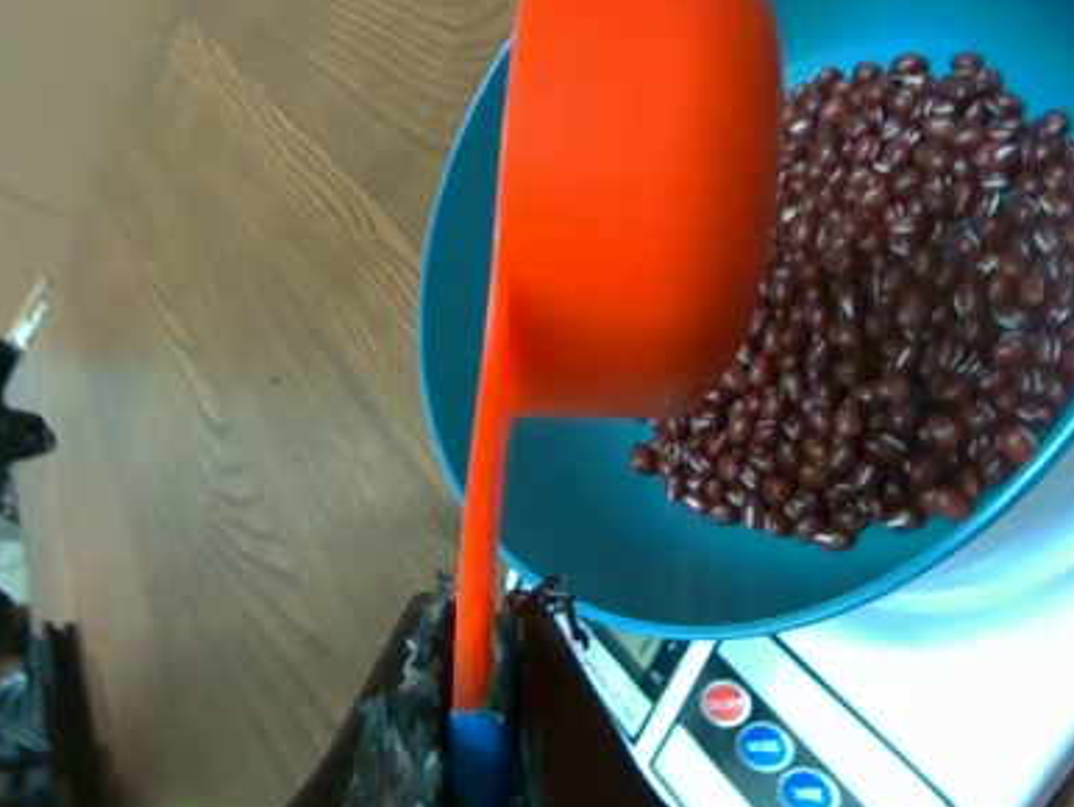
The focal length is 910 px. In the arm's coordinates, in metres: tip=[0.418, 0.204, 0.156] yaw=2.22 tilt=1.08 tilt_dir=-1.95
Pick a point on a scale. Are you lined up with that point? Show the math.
Scale: at (927, 705)
Spot straight below the gripper: (977, 687)
Offset right in the picture ≈ -0.011 m
Offset up in the picture ≈ -0.003 m
Picture right, in the arm's axes = (cos(yaw), sin(yaw)) = (cos(2.22), sin(2.22)) = (-0.605, 0.797)
Picture up, in the arm's axes = (-sin(yaw), cos(yaw)) = (-0.797, -0.605)
Move = offset right × picture right + offset up × picture up = -0.011 × (-0.605, 0.797) + (-0.003) × (-0.797, -0.605) = (0.009, -0.007) m
Target = tip + move = (0.418, 0.204) + (0.009, -0.007) = (0.427, 0.197) m
Distance to move = √(0.009² + (-0.007)²) = 0.011 m
Lined up (within 0.02 m)? 0.011 < 0.02, so yes
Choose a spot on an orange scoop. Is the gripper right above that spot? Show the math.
Orange scoop: at (641, 112)
Spot straight below the gripper: (977, 687)
Offset right in the picture ≈ 0.026 m, ignoring height (the point only appears left of the landing spot because of the viewpoint)
Offset up in the picture ≈ 0.052 m
Picture right, in the arm's axes = (cos(yaw), sin(yaw)) = (cos(2.22), sin(2.22)) = (-0.605, 0.797)
Picture up, in the arm's axes = (-sin(yaw), cos(yaw)) = (-0.797, -0.605)
Move = offset right × picture right + offset up × picture up = 0.026 × (-0.605, 0.797) + 0.052 × (-0.797, -0.605) = (-0.057, -0.011) m
Target = tip + move = (0.418, 0.204) + (-0.057, -0.011) = (0.361, 0.193) m
Distance to move = √((-0.057)² + (-0.011)²) = 0.058 m
Lined up (within 0.02 m)? 0.058 ≥ 0.02, so no
